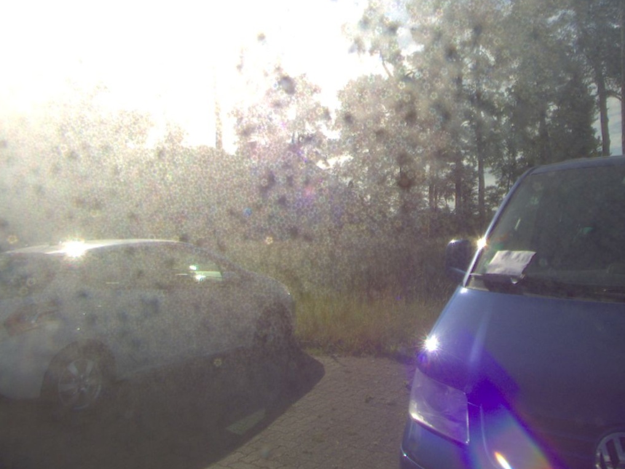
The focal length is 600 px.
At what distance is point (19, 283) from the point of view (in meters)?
5.64

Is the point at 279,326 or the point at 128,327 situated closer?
the point at 128,327

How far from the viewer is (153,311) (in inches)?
234

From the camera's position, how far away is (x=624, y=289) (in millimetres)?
2262

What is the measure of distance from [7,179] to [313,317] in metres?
19.6

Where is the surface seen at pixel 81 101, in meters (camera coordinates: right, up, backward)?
(-8.51, 4.73, -22.99)

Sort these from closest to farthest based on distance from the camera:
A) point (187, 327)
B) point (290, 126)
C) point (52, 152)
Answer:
1. point (187, 327)
2. point (52, 152)
3. point (290, 126)

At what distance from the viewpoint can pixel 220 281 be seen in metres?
6.76

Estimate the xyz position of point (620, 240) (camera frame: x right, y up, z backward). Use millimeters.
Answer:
(1913, -36, -3623)

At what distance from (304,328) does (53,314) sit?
3.65m

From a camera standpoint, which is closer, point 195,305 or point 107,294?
point 107,294

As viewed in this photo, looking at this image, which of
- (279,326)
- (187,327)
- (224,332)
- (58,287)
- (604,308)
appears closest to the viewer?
(604,308)

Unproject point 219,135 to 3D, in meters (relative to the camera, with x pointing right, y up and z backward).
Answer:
(-4.99, 5.17, -33.17)

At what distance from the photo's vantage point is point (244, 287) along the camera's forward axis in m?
7.01

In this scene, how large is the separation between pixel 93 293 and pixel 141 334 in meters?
0.60

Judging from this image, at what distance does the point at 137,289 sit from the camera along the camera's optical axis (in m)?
5.86

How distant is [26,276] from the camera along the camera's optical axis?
543cm

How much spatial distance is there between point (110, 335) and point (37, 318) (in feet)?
2.25

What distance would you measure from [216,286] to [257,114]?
2415 inches

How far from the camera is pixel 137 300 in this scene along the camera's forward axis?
580 cm

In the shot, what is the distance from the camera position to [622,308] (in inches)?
84.9

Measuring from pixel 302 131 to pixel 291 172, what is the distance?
7090 millimetres

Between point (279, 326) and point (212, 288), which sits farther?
point (279, 326)
